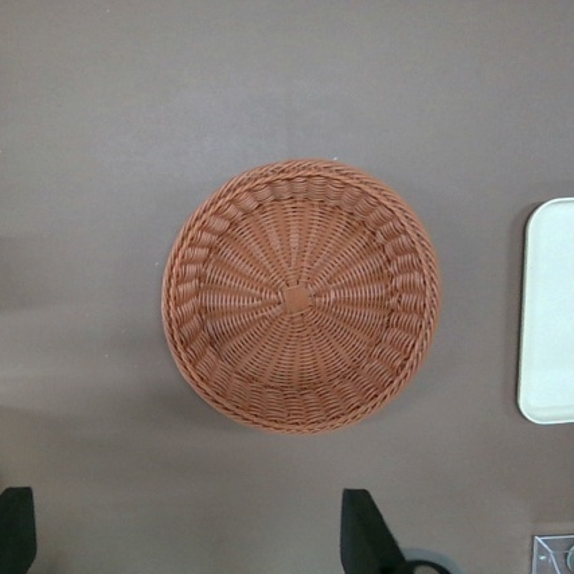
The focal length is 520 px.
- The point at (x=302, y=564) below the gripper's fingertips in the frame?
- Yes.
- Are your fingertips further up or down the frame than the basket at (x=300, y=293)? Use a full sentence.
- The fingertips are further down in the frame.
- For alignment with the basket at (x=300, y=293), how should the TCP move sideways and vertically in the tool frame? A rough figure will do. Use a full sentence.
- In the plane perpendicular to the gripper's axis, the tool must move to align with the basket at (x=300, y=293) by 9 centimetres right and 2 centimetres up.
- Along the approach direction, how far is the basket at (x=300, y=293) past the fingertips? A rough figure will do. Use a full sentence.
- The forward distance from the fingertips along the approach axis to the basket at (x=300, y=293) is 44 centimetres.
